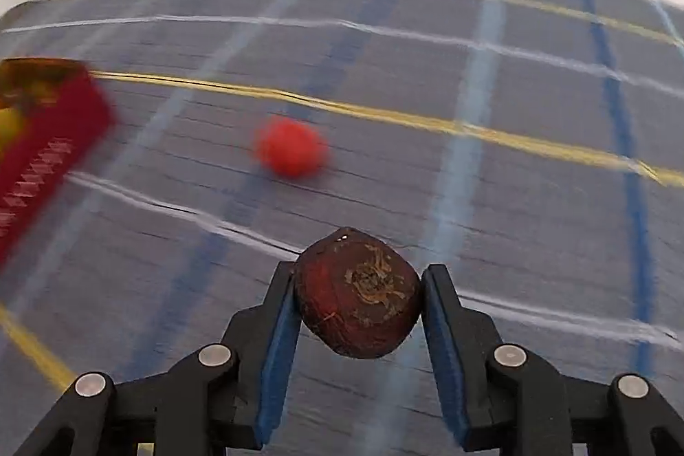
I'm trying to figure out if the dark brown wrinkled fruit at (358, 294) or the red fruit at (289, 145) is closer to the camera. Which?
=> the dark brown wrinkled fruit
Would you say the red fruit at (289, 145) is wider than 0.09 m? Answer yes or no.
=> no
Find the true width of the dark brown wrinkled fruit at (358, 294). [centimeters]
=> 3.5 cm
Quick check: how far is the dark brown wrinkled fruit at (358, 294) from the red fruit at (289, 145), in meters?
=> 0.127 m
